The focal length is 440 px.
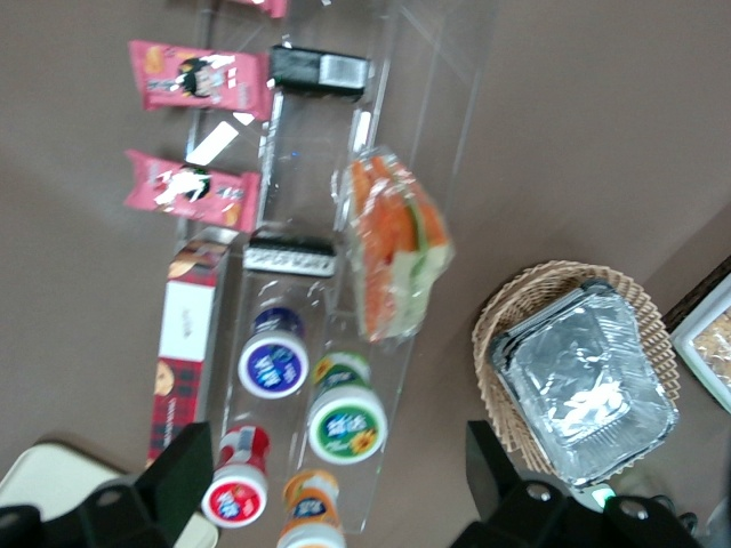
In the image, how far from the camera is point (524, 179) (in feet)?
1.691

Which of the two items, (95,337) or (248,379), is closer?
(248,379)

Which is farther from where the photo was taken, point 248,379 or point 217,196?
point 217,196

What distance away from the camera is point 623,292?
1.654ft

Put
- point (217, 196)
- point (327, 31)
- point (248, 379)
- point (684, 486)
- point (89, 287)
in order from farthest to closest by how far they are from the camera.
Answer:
point (684, 486) → point (89, 287) → point (327, 31) → point (217, 196) → point (248, 379)

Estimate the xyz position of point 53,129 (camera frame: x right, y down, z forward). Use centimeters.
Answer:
(-32.2, -14.7, 44.2)

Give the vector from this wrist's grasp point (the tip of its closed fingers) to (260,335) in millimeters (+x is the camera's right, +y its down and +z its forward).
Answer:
(-80, -4, 205)

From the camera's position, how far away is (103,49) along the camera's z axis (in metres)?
0.428

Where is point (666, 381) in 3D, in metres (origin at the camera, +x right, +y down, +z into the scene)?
(0.371, 0.135, 0.546)

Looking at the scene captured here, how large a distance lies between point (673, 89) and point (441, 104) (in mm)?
277

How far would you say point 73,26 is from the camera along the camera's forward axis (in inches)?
16.56

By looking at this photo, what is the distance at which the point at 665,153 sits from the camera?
1.729 ft

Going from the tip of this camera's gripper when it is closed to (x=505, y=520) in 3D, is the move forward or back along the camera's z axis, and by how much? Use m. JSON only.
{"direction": "back", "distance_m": 0.070}

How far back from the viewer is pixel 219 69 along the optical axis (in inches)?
15.22

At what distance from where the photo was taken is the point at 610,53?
0.488m

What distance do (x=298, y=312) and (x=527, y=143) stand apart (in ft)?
1.073

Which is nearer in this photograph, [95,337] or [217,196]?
[217,196]

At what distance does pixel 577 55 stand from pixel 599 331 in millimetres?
315

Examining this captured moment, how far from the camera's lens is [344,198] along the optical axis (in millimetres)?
494

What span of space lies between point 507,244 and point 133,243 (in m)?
0.431

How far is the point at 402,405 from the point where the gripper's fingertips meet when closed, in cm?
44.3

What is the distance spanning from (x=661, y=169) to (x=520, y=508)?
576 millimetres

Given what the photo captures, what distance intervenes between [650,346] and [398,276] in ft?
1.437

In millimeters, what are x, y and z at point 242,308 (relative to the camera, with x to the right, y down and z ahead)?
(-144, 39, 496)

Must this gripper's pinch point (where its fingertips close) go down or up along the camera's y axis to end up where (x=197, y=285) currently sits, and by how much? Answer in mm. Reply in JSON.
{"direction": "up", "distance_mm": 43}

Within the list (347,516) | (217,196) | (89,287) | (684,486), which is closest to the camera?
(217,196)

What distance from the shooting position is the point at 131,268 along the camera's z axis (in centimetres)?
48.9
